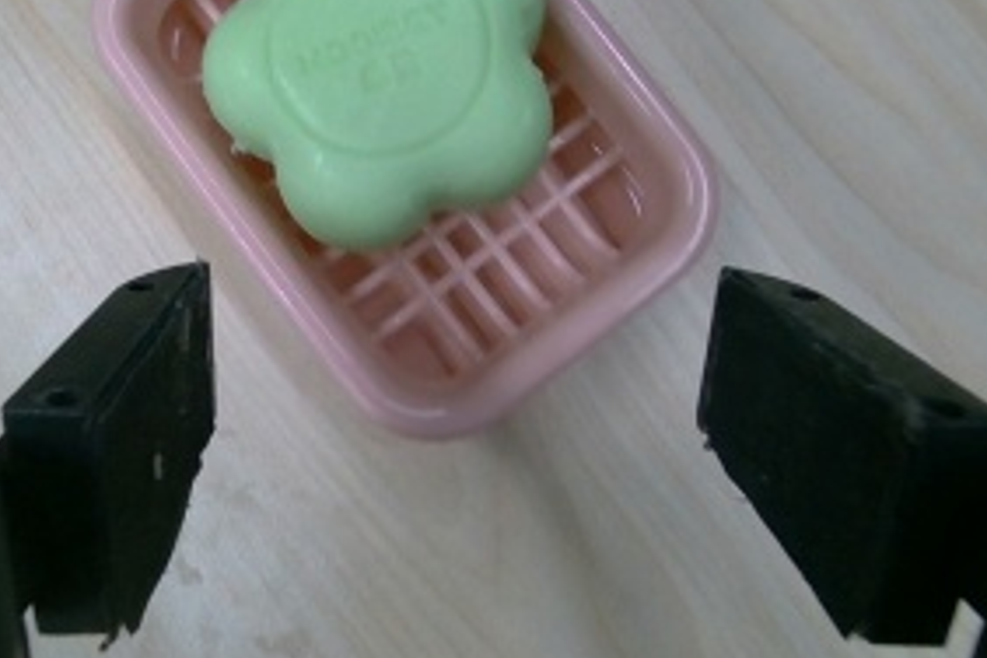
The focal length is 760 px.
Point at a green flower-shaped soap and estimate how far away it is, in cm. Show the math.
Position in the image: (379, 92)
Endpoints: (204, 70), (537, 70)
Size in pixels = 537 - 204 = 333 px
Physical size ≈ 5.9 cm
Distance = focal length × physical size / size in pixels = 760 × 5.9 / 333 = 13.5 cm
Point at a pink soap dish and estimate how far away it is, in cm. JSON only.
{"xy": [624, 278], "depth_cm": 14.6}
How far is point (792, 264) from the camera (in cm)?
17.6
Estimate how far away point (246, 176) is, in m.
0.154
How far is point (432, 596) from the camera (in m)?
0.173
